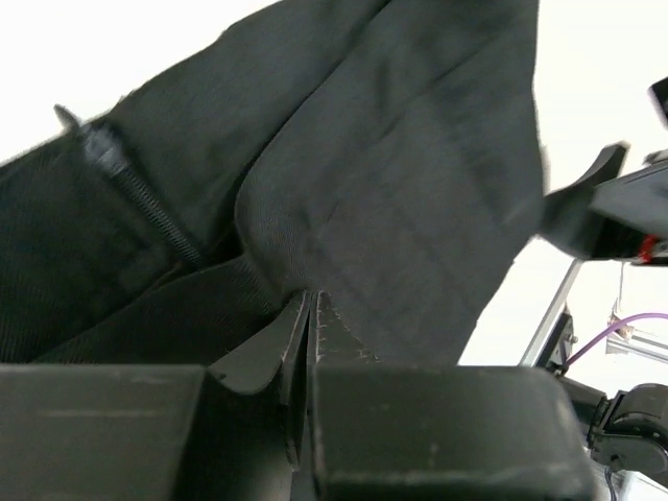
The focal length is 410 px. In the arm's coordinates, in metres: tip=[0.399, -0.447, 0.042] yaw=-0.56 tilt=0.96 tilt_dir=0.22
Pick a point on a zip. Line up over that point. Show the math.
Zip: at (151, 204)
Spot straight below the gripper: (301, 296)
Gap right in the picture ≈ -0.050 m
Gap up in the picture ≈ 0.040 m
Picture right, in the arm's axes = (cos(yaw), sin(yaw)) = (cos(-0.56), sin(-0.56)) = (0.847, -0.531)
Picture up, in the arm's axes = (-sin(yaw), cos(yaw)) = (0.531, 0.847)
Move = gap right × picture right + gap up × picture up = -0.050 × (0.847, -0.531) + 0.040 × (0.531, 0.847) = (-0.021, 0.060) m
Target = tip + move = (0.399, -0.447) + (-0.021, 0.060) = (0.378, -0.387) m
Length of the move = √((-0.021)² + 0.060²) = 0.064 m
Lined up to begin with (within 0.02 m)? 0.064 ≥ 0.02, so no
